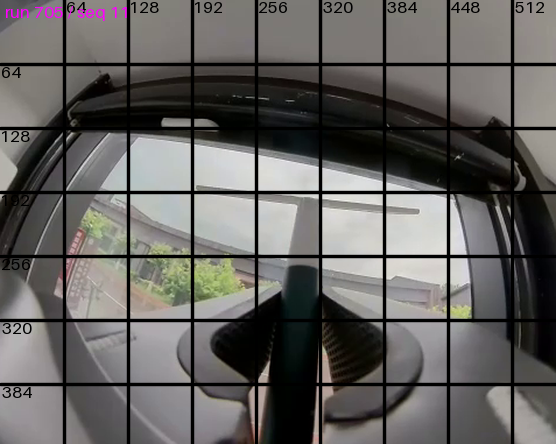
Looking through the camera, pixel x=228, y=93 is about 15.4 cm away.
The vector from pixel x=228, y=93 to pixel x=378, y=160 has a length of 16.9 cm.
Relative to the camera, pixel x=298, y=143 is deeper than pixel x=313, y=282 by 6.1 cm.
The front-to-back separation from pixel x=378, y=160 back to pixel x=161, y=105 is 3.2 cm.
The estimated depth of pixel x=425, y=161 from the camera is 13.5 cm.
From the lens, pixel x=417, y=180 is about 14.1 cm away.
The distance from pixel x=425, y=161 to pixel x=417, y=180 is 2.3 cm.
